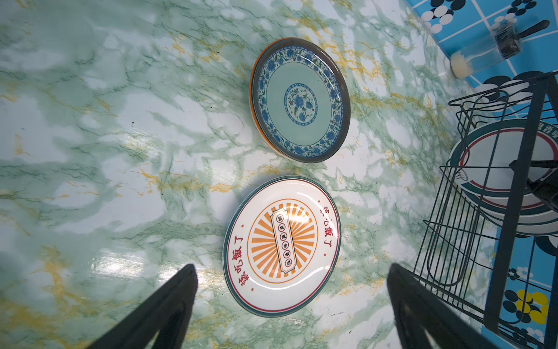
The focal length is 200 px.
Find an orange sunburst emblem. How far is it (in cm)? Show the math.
Location: (283, 231)
Opposite edges: (282, 200), (282, 282)
Apparent size = 282 − 200 = 82 px
Actual size ≈ 11.3 cm
Depth = focal length × actual size / apparent size = 200 × 11.3 / 82 = 27.6 cm
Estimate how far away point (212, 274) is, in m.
0.24
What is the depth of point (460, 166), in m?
0.47
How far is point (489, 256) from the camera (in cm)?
59.9
